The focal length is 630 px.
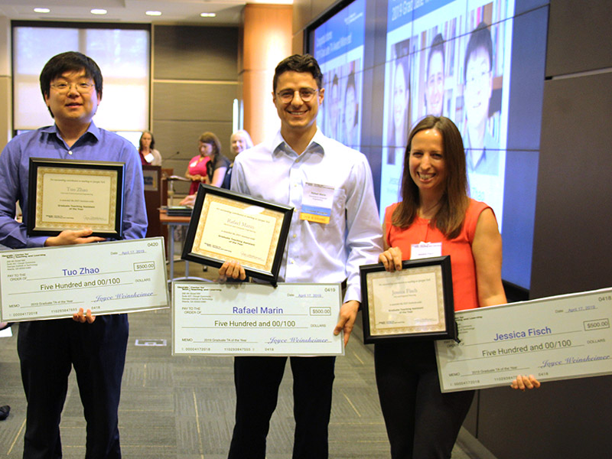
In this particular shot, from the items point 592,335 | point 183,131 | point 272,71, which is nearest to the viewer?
point 592,335

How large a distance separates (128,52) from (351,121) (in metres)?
8.44

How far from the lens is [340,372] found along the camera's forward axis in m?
4.25

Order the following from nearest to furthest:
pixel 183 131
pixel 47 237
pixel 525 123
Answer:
pixel 47 237 → pixel 525 123 → pixel 183 131

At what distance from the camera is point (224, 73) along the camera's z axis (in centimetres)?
1246

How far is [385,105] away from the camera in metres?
4.70

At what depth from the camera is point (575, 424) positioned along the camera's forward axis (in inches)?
90.5

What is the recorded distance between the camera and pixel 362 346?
498cm

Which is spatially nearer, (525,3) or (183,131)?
(525,3)

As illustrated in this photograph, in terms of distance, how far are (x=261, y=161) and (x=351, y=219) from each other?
34 cm

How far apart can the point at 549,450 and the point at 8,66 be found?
12.7m

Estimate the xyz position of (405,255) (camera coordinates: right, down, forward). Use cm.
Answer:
(29, 8, 185)

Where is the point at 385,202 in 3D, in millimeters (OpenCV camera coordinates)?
(597, -205, 4718)

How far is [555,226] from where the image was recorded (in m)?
2.41

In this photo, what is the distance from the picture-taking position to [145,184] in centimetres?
730

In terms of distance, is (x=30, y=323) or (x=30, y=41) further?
(x=30, y=41)

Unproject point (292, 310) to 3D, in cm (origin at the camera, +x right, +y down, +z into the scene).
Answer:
(-4, 24, 184)

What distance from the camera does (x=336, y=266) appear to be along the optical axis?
76.4 inches

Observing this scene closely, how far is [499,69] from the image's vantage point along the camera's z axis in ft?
9.68

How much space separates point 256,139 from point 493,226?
871 centimetres

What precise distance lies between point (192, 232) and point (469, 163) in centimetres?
196

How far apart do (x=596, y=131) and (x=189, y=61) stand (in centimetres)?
1113

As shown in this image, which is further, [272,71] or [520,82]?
[272,71]
